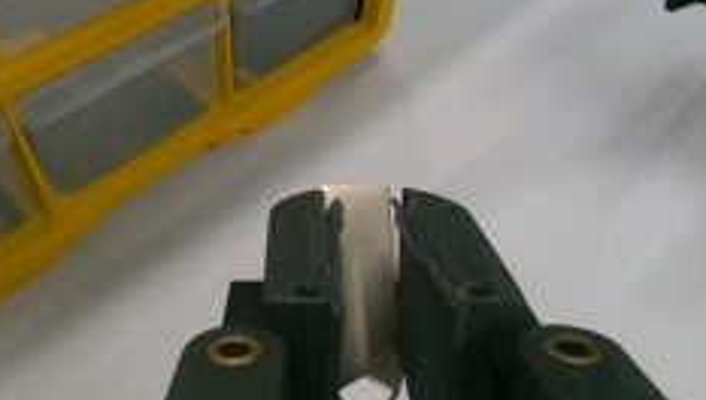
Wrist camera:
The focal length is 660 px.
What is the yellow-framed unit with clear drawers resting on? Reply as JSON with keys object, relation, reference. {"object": "yellow-framed drawer unit", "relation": "on", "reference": "white surface"}
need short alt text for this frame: Dark gripper jaws near a yellow drawer unit
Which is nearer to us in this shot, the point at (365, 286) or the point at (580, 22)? point at (365, 286)
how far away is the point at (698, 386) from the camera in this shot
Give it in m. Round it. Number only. 0.34
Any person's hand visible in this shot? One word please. No
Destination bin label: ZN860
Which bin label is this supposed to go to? It should go to the bin labelled ZN860.
